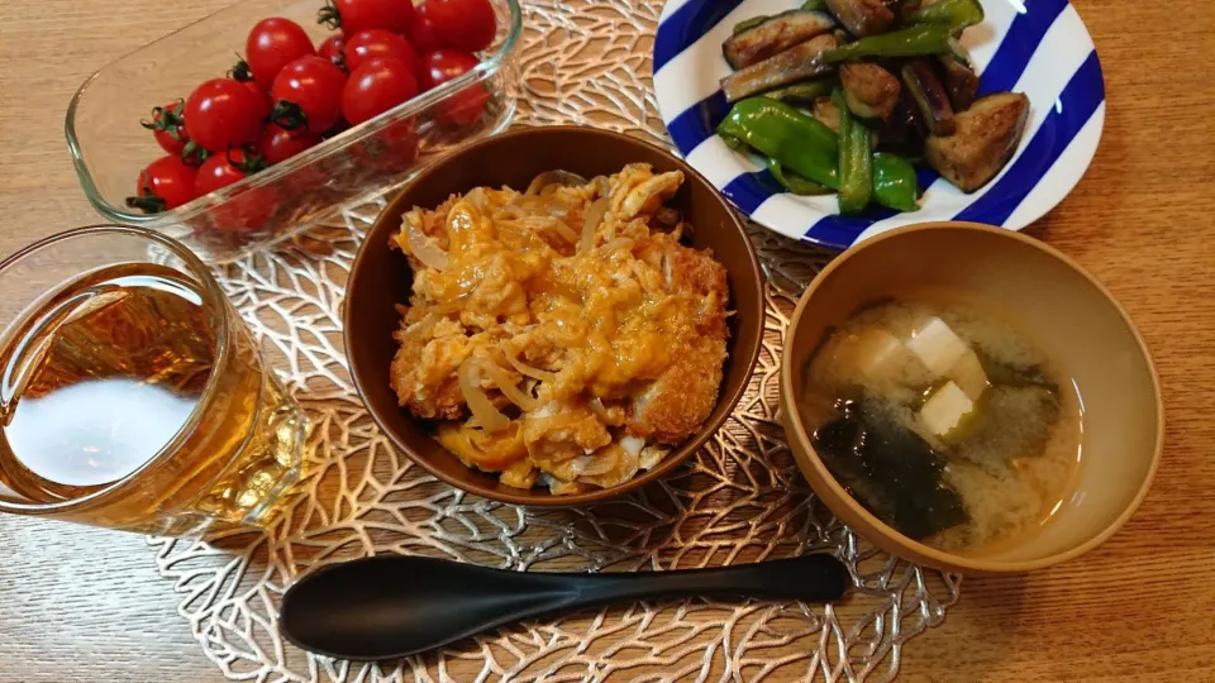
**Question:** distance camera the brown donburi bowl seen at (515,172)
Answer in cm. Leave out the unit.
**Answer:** 32.4

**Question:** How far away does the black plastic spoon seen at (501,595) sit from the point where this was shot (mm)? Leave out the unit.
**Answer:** 288

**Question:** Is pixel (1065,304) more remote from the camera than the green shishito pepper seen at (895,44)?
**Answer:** No.

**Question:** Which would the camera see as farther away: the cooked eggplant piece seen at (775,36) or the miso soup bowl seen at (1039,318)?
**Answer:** cooked eggplant piece

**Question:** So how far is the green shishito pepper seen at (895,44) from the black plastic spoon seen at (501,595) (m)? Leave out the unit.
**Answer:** 0.254

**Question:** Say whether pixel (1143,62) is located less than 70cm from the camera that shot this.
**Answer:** Yes.

